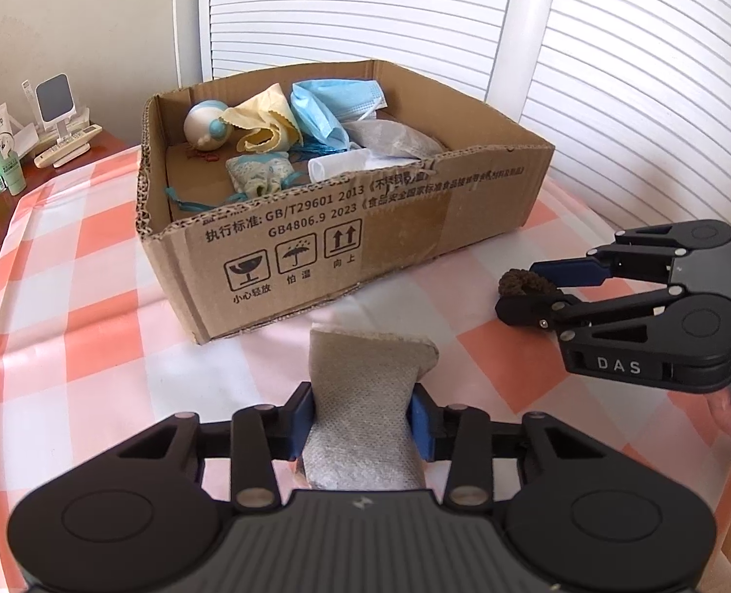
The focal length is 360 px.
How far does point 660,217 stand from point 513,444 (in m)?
0.43

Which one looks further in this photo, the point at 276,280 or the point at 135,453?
the point at 276,280

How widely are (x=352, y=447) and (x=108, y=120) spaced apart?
95.8 cm

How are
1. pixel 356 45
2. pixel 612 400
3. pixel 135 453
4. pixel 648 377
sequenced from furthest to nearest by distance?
pixel 356 45, pixel 612 400, pixel 648 377, pixel 135 453

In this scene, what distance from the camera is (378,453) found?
12.5 centimetres

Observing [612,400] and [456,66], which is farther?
[456,66]

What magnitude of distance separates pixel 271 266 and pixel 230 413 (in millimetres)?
72

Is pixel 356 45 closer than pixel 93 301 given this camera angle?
No

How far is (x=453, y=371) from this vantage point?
18.4 cm

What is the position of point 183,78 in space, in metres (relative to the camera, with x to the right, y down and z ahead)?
(-0.475, -0.580, 0.739)

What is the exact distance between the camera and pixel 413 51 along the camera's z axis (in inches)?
17.76

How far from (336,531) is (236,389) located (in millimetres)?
130

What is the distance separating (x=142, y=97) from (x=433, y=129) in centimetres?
80.7

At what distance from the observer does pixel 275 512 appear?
0.183 feet

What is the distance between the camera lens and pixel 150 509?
0.05 m

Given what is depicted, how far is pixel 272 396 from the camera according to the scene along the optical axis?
0.17 metres

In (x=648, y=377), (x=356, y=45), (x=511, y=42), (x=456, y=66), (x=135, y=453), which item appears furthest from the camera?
(x=356, y=45)

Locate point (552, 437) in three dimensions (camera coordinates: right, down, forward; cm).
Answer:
(5.0, 3.7, 8.1)

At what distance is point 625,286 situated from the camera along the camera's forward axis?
23.8 cm

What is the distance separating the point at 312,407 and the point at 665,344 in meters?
0.14

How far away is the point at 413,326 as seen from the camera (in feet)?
0.66

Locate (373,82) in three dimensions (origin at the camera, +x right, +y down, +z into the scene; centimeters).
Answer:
(0.8, -20.7, 30.7)

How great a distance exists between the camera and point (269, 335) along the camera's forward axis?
0.19 m
